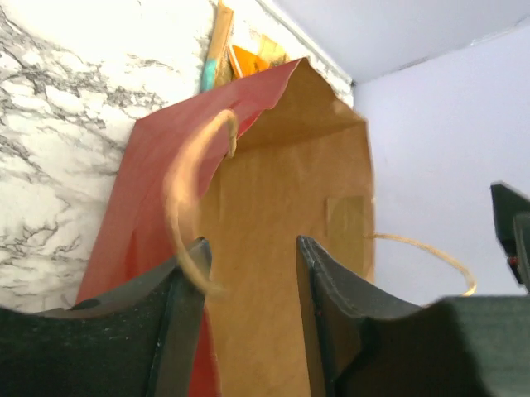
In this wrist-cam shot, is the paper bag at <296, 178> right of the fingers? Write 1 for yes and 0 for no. 1
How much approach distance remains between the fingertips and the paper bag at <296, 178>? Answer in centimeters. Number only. 19.0
